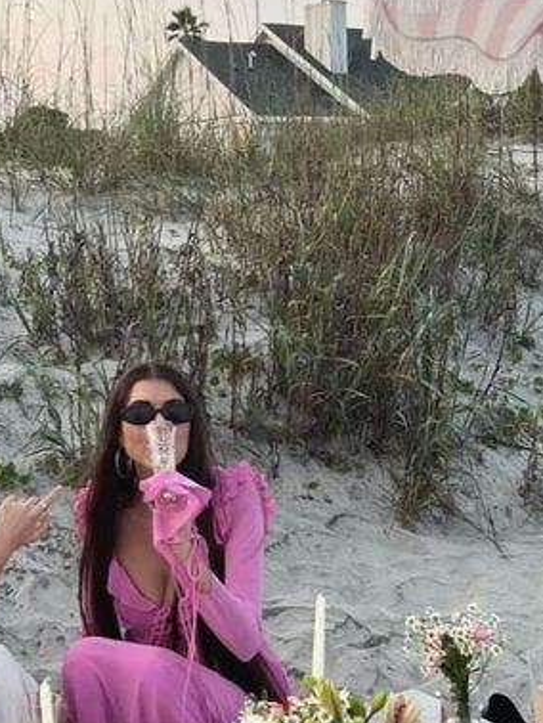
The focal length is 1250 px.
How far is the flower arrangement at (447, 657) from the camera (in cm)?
226.2
